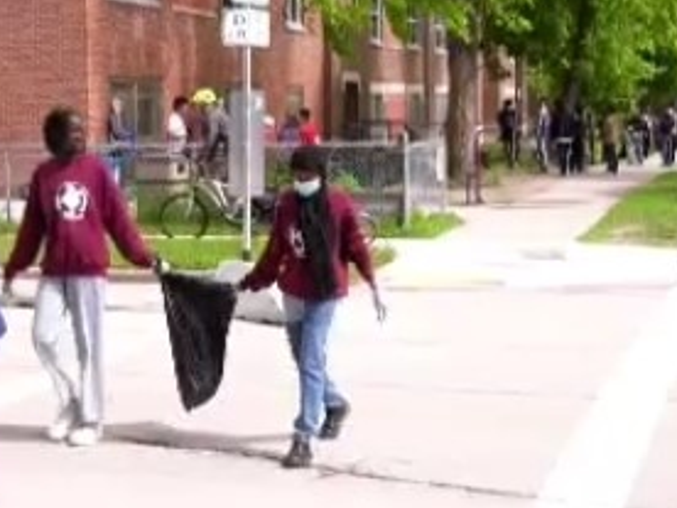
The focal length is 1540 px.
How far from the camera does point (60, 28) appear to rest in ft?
78.8

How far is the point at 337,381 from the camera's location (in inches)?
371

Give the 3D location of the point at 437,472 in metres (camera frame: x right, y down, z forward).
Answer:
(0.44, 0.98, 6.96)

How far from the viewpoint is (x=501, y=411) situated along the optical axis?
8.51 meters

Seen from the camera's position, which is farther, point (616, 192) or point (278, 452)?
point (616, 192)

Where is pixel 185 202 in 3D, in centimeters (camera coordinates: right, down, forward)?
(-184, -62, 1849)

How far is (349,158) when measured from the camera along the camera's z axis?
1918cm

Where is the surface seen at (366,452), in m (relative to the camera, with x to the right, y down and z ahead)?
(0.13, 0.95, 7.38)

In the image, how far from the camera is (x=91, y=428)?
25.0 feet

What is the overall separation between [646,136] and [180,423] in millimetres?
39533

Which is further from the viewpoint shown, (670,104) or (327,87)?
(670,104)

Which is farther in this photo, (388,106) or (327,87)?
(388,106)

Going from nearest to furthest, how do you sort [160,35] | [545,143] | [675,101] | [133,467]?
[133,467]
[160,35]
[545,143]
[675,101]

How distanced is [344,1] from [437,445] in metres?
20.2

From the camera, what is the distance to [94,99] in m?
24.1

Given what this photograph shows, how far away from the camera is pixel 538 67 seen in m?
41.4

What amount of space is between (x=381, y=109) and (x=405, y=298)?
30.5 meters

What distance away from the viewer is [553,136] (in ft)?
124

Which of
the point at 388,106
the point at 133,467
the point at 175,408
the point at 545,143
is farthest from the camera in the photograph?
the point at 388,106

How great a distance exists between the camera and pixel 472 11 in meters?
26.8

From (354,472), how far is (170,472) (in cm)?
83

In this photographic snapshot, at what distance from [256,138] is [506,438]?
27.5ft

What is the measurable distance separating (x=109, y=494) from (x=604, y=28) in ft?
94.1
